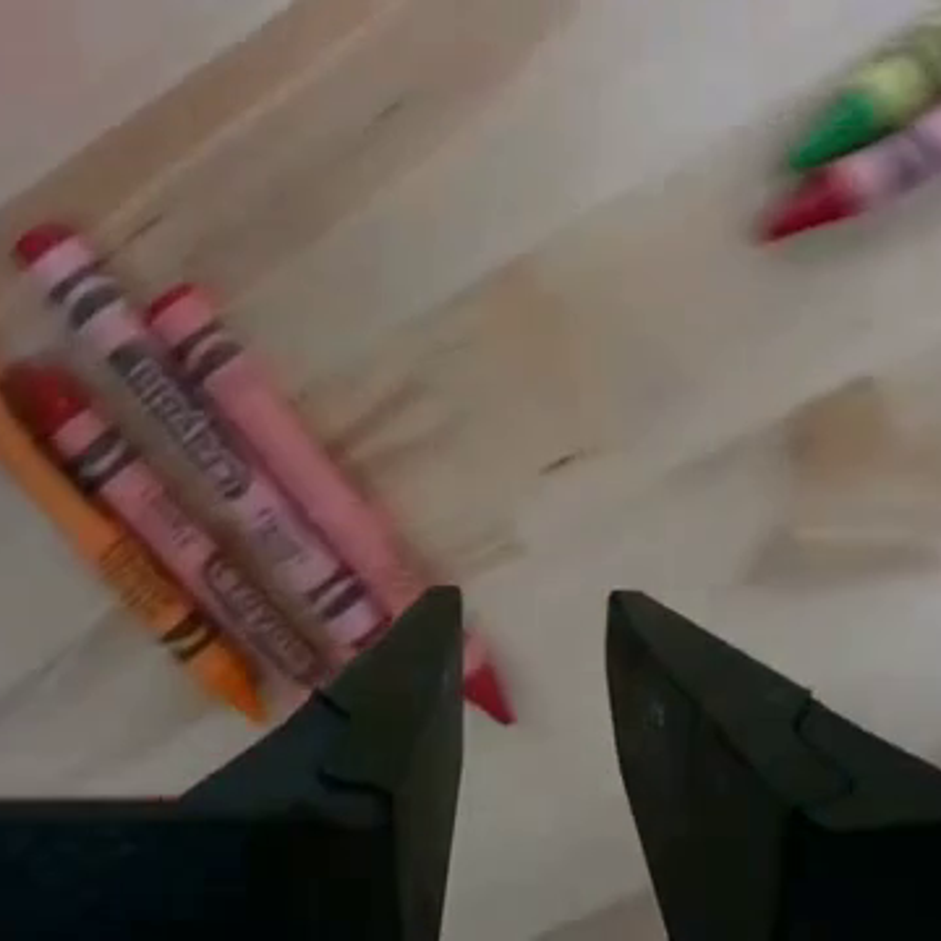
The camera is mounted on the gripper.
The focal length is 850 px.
Input: If the gripper sweeps from the far right of the camera view to the far left, does it pass the red crayon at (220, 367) after or before passing its current position?
A. after B. before
Output: A. after
Input: In the camera view, which side of the red crayon, left or right, faces away from the gripper?
A. left B. right
Output: A. left
